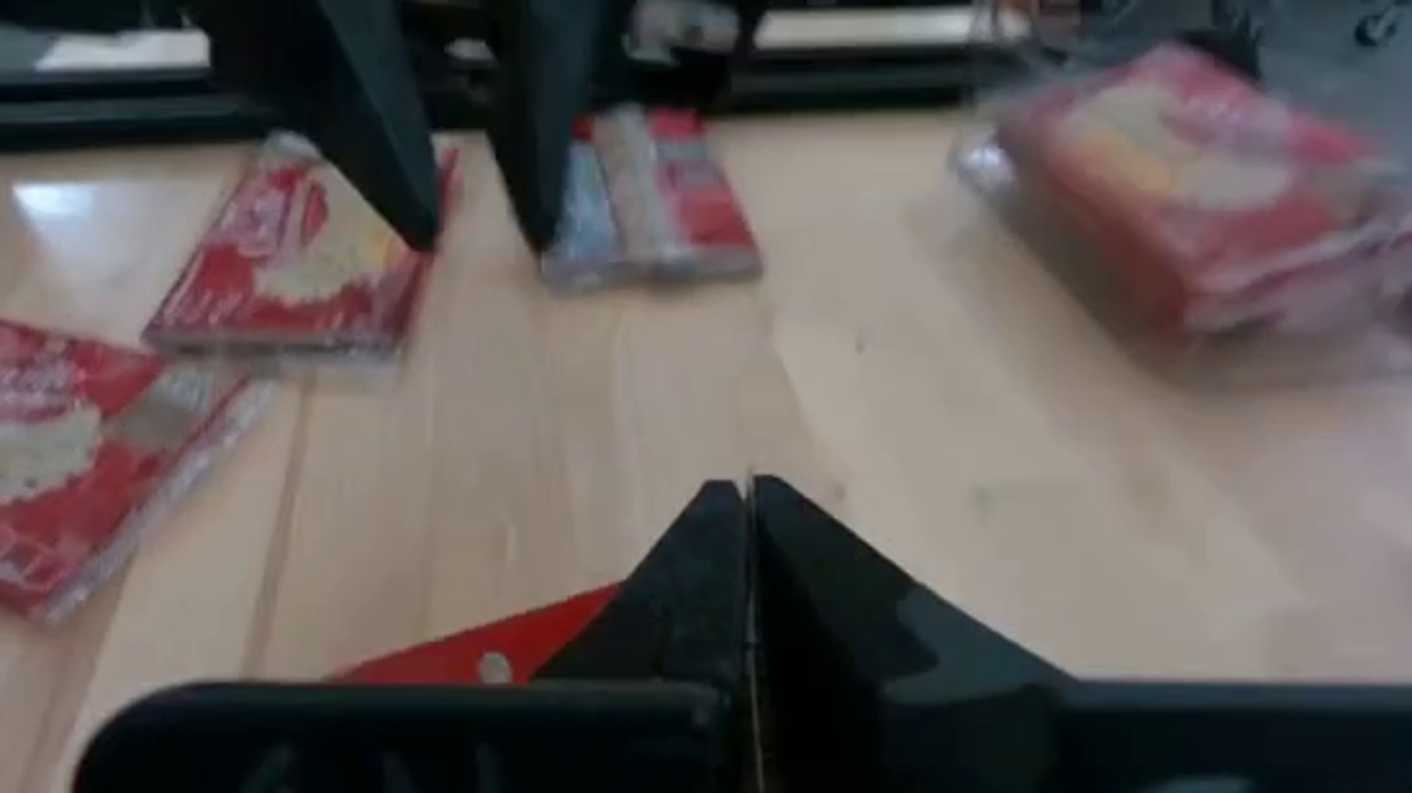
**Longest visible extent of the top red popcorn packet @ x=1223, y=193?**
The longest side of the top red popcorn packet @ x=1223, y=193 is approximately 17.1 cm.

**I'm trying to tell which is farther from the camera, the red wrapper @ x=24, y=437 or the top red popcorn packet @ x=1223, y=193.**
As for the red wrapper @ x=24, y=437 and the top red popcorn packet @ x=1223, y=193, the farther away is the top red popcorn packet.

